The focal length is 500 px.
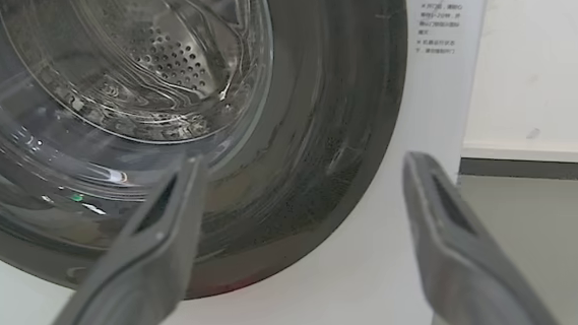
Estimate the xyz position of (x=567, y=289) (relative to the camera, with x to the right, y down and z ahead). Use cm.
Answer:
(43.7, 20.0, 78.5)

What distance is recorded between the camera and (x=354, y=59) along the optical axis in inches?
13.46

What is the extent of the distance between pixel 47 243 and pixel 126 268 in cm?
45.6

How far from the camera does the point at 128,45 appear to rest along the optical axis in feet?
1.527

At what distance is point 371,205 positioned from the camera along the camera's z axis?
17.68 inches

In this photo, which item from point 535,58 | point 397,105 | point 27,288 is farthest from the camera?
point 535,58

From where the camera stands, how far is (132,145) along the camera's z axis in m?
0.494

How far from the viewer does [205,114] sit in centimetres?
47.3

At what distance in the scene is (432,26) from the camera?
363 mm

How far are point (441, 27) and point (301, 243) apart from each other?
20.6cm

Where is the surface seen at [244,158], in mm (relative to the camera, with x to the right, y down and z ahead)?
(-38, -4, 429)

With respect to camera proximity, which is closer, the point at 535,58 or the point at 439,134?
the point at 439,134

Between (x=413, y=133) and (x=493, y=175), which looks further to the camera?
(x=493, y=175)

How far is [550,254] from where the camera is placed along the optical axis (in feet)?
2.814

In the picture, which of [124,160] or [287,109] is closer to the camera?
[287,109]

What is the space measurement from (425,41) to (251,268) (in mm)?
244

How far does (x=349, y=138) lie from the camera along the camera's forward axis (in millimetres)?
371

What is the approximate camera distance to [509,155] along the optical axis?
1.052 m

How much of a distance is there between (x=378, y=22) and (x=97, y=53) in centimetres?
28.5

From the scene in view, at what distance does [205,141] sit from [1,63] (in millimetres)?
208

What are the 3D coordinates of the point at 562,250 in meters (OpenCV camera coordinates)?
(0.474, 0.152, 0.865)

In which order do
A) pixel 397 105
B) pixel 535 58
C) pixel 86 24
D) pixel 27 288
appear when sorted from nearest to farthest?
pixel 397 105 < pixel 86 24 < pixel 27 288 < pixel 535 58

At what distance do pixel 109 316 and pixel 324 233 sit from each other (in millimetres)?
340
